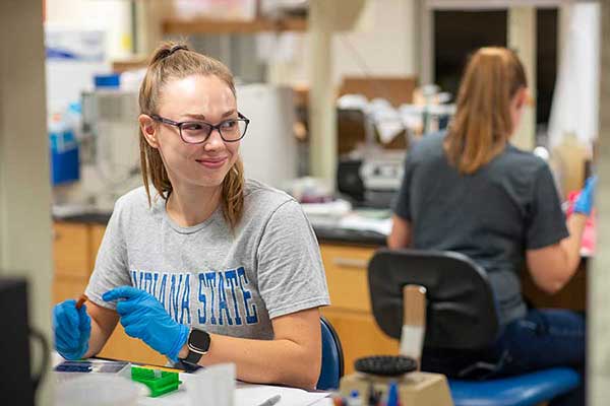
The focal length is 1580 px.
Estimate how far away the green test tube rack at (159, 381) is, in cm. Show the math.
Edge pixels: (131, 377), (181, 383)
Physical size ≈ 8.5 cm
Size in the image = √((181 − 131)² + (383 − 377)²) = 50 px
Distance = focal length × physical size ÷ size in the image = 1580 × 8.5 ÷ 50 = 268.6 cm
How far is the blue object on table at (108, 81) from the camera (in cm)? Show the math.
Edge pixels: (93, 80), (120, 80)
Physical size ≈ 10.6 cm
Size in the image = 120 − 93 = 27 px
Distance = focal length × physical size ÷ size in the image = 1580 × 10.6 ÷ 27 = 620.3 cm
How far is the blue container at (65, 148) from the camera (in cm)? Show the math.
Edge pixels: (61, 118), (64, 184)
Physical size ≈ 26.3 cm
Size in the image = √((64 − 61)² + (184 − 118)²) = 66 px
Distance = focal length × physical size ÷ size in the image = 1580 × 26.3 ÷ 66 = 629.6 cm
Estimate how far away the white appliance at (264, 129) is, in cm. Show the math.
Edge pixels: (264, 84), (272, 186)
Physical size ≈ 37.9 cm
Size in the image = √((272 − 264)² + (186 − 84)²) = 102 px
Distance = focal length × physical size ÷ size in the image = 1580 × 37.9 ÷ 102 = 587.1 cm
